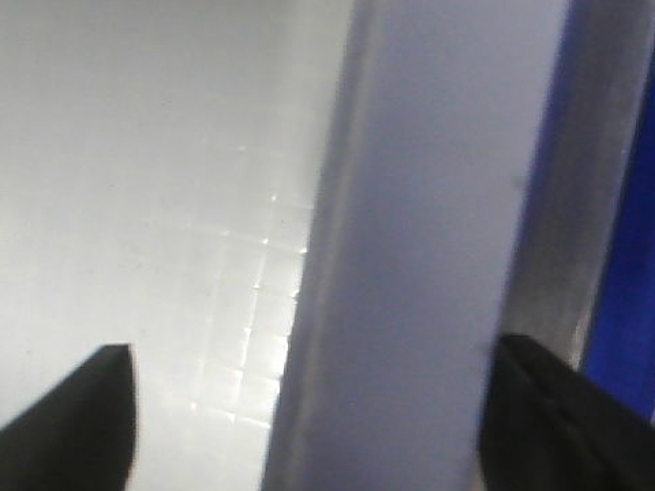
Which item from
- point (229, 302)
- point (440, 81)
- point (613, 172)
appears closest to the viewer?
point (440, 81)

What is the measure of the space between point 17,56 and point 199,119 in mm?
88

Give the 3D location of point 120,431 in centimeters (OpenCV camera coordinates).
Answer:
(-3.3, 3.0, 11.1)

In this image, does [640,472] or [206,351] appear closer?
[640,472]

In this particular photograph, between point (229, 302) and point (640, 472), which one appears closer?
point (640, 472)

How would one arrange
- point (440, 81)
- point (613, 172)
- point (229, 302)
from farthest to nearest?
point (229, 302)
point (613, 172)
point (440, 81)

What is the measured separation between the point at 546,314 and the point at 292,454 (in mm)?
184

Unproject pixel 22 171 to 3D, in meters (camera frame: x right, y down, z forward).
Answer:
(-0.132, -0.032, 0.291)

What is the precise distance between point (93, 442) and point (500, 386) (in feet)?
0.216

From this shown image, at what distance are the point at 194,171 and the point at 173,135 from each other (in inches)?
0.67

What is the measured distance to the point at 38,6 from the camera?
0.283 metres

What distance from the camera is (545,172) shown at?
0.242 meters

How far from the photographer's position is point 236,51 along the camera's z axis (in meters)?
0.268

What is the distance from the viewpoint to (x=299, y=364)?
7.9 centimetres

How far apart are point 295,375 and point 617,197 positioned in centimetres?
19.0

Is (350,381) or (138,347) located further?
(138,347)

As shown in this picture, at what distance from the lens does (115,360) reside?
107 mm

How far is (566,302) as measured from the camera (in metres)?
0.241

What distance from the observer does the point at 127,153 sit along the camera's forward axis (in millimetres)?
281

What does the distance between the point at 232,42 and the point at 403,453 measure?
222 millimetres

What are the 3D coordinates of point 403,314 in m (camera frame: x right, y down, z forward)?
(0.009, 0.008, 0.078)

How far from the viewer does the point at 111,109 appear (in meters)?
0.281

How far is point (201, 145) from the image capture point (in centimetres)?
27.5
